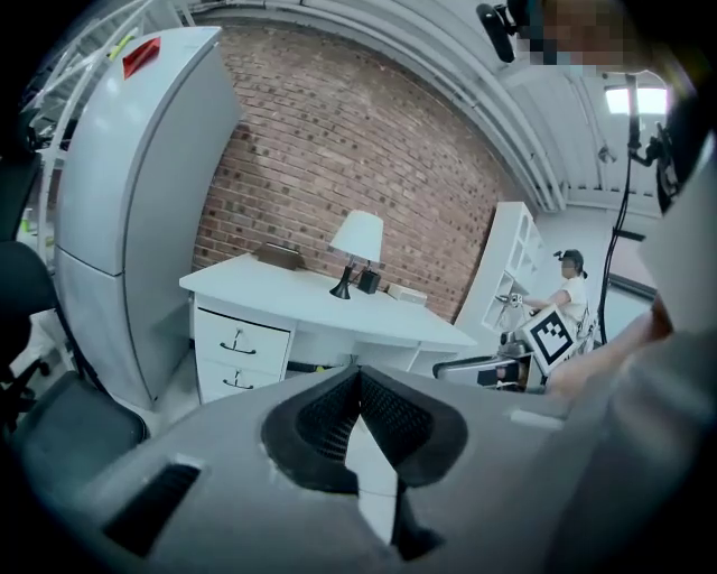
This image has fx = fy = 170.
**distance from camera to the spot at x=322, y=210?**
92.8 cm.

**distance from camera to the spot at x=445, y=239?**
127.1 cm.

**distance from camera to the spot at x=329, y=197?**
92.0 cm.

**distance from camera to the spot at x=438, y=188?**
112.2 cm.

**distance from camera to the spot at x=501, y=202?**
127.7 cm.

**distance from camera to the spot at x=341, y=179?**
90.7 cm.

